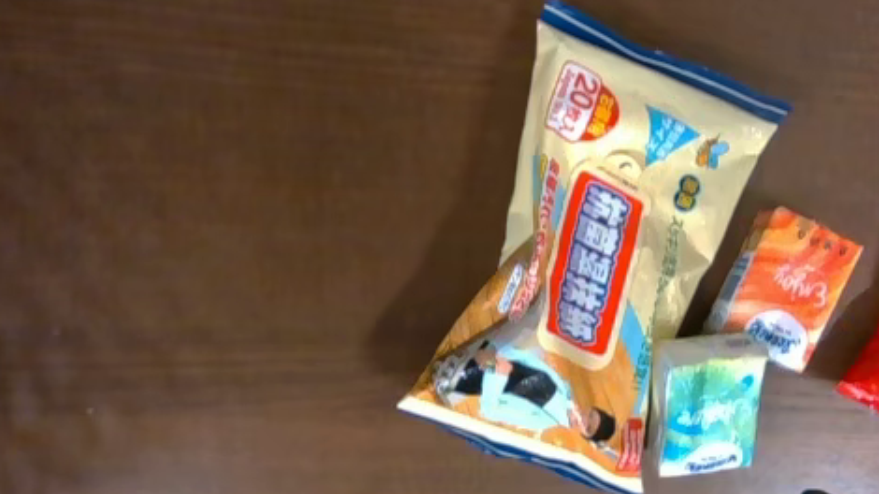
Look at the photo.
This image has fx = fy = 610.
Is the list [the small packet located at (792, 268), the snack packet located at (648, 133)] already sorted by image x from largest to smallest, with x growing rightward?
Yes.

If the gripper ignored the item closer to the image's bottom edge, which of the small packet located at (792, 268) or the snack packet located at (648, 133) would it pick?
The snack packet.

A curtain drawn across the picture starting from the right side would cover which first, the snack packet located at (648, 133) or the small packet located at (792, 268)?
The small packet.

